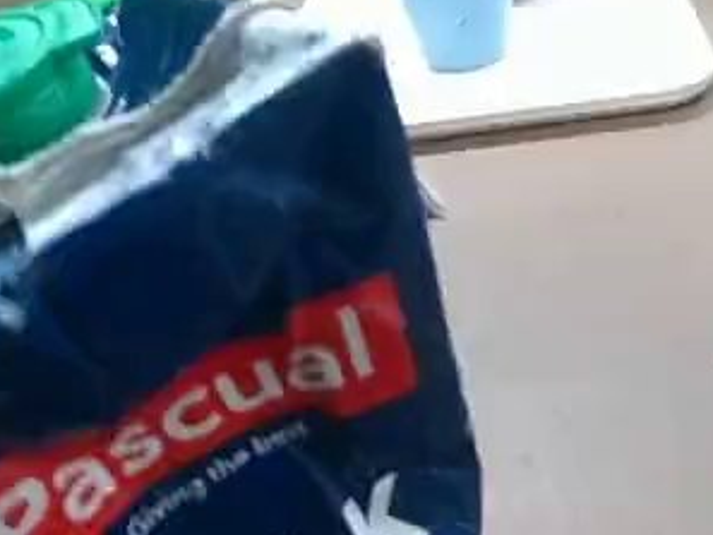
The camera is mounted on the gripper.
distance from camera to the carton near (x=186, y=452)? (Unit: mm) Roughly 102 mm
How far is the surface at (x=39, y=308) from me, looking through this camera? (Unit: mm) Roughly 88 mm
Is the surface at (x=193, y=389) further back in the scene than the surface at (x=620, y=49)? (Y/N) N
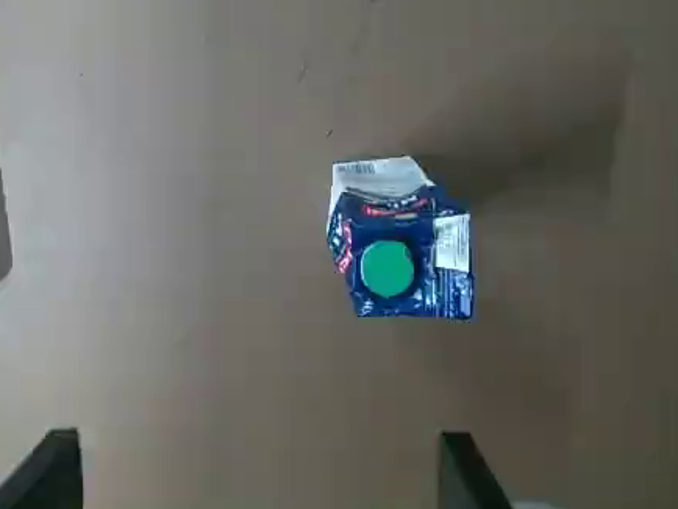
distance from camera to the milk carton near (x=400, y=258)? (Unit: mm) Roughly 369 mm
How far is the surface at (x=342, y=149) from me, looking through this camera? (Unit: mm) Roughly 537 mm
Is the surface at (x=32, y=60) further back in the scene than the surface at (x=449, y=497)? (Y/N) Y
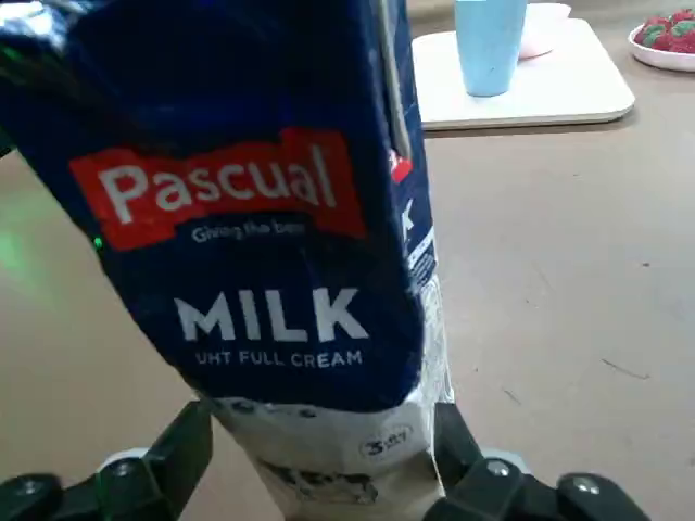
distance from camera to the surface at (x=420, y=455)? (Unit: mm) Roughly 121 mm
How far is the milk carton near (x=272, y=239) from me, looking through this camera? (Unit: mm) Roughly 80 mm
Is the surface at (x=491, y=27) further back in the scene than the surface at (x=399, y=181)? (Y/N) Y
